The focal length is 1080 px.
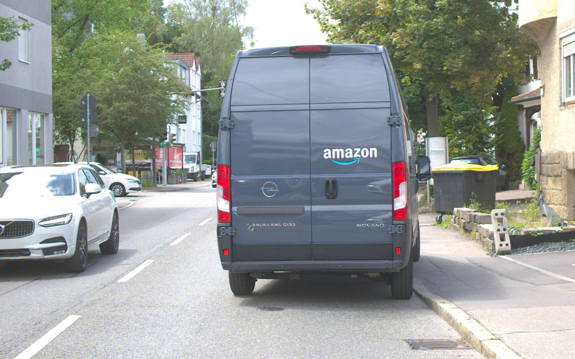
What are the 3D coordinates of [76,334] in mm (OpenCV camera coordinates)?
(-1851, 1350, 9468)

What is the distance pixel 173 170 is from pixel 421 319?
57764 millimetres

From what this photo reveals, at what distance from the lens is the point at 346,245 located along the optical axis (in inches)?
428

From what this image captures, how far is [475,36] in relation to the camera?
28536mm

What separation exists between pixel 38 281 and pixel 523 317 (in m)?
7.13

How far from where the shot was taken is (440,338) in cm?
950

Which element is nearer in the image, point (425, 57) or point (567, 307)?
point (567, 307)

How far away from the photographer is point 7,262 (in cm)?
1427

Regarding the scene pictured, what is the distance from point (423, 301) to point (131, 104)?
4175cm

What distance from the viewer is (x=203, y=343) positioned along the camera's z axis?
9.07m

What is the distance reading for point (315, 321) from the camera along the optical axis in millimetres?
10404

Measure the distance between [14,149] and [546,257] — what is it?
69.9 feet

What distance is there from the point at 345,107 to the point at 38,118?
2552cm

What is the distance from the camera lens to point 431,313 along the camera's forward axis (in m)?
11.0

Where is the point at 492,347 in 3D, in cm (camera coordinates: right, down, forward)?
(159, 129, 836)

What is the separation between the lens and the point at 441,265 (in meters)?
15.6

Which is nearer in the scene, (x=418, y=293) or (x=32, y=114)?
(x=418, y=293)

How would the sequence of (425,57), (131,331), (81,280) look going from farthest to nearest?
(425,57) > (81,280) > (131,331)

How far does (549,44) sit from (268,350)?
17843mm

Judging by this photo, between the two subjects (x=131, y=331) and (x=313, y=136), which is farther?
(x=313, y=136)

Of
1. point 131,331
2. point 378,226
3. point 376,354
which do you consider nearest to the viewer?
point 376,354

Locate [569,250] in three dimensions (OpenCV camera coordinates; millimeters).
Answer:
(4283, 1077, 16434)

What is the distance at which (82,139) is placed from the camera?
6623cm
